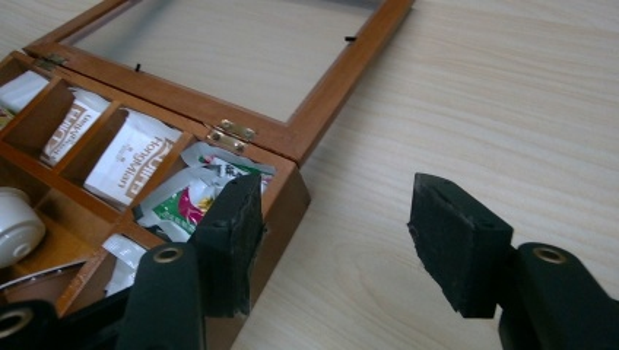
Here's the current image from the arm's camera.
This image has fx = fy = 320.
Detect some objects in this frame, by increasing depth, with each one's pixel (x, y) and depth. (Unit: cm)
1. white paper packet: [127, 253]; 15.0 cm
2. white paper packet: [143, 142]; 19.6 cm
3. white paper packet: [88, 107]; 22.6 cm
4. white paper packet: [22, 89]; 23.1 cm
5. wooden box: [263, 80]; 25.7 cm

